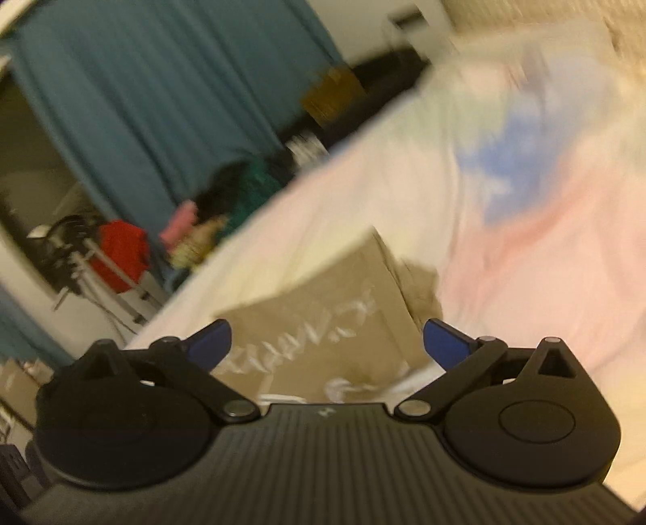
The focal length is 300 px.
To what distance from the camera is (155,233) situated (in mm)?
1292

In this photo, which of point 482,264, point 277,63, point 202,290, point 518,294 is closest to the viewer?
point 518,294

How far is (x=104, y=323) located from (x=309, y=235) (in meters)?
1.729

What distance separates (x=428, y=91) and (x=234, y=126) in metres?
1.083

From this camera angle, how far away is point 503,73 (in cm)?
53.0

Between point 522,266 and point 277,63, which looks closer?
point 522,266

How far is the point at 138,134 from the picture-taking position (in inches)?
45.76

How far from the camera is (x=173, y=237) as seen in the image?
119.9 centimetres

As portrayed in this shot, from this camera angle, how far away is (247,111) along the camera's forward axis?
143.9cm

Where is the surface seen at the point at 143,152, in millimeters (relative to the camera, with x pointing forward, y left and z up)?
(1197, 894, 496)

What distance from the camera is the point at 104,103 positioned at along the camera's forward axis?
3.352 feet

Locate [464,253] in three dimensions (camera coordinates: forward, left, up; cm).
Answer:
(31.2, -15.2, 0.2)

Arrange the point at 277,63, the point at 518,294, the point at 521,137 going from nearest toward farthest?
the point at 518,294
the point at 521,137
the point at 277,63

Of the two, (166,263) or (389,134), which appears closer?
(389,134)

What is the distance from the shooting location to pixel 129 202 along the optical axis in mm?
1206

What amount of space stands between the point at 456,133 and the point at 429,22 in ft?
3.912

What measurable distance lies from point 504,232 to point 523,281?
2.99 inches

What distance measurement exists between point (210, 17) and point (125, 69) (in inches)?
21.48

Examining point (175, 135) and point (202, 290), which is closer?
point (202, 290)

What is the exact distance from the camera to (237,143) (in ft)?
4.739

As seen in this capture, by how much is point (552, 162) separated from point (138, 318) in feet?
4.543

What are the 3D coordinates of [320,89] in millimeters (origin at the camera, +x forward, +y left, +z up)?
(1369, 42, 840)

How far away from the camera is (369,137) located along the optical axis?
0.659 m
